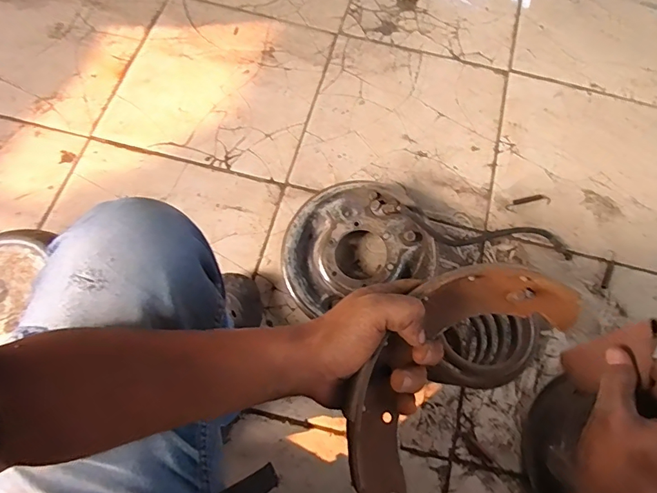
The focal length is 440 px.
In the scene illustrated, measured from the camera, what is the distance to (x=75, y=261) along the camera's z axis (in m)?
0.358

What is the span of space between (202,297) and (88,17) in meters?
0.917

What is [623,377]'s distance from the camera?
0.311 meters

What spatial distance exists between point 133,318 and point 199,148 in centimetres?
60.7

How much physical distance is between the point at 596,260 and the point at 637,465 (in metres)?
0.635

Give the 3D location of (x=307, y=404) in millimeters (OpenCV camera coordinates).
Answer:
(-31, 260, 748)

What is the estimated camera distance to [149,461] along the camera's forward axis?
389 mm

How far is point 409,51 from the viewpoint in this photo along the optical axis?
97.8 centimetres

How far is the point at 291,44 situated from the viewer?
98.4cm

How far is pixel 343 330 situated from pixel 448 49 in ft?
2.903

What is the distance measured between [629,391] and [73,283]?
422 mm

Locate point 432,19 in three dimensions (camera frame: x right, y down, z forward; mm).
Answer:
(251, -546, 996)

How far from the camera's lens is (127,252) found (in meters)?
0.358

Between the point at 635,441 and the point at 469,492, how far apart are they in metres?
0.507

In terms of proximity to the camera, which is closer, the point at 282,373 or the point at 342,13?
the point at 282,373

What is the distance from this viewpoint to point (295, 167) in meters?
0.885

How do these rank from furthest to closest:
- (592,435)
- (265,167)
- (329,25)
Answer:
(329,25)
(265,167)
(592,435)

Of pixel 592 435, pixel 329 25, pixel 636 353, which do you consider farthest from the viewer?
pixel 329 25

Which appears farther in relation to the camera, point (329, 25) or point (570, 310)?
point (329, 25)

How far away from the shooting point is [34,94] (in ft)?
3.053

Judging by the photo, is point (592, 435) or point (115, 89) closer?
point (592, 435)

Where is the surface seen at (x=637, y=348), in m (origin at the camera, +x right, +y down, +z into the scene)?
(0.239, 0.079, 0.321)

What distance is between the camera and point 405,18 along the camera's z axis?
1005 millimetres
